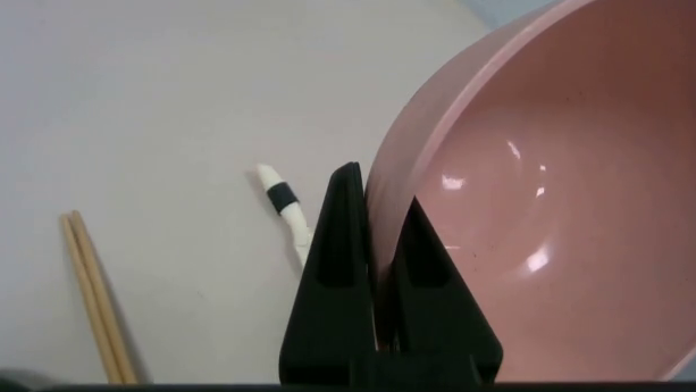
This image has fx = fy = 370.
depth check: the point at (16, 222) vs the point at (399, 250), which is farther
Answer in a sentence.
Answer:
Ranking the point at (16, 222) and the point at (399, 250) by depth, the farther comes out as the point at (16, 222).
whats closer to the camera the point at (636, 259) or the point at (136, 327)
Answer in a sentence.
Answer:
When the point at (636, 259) and the point at (136, 327) are compared by distance to the camera, the closer is the point at (636, 259).
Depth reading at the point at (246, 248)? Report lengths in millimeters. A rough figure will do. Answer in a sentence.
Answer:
Along the camera's viewing axis, the point at (246, 248) is 331mm out.
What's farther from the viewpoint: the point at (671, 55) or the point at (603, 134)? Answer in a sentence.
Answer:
Checking the point at (671, 55) against the point at (603, 134), the farther from the camera turns out to be the point at (603, 134).
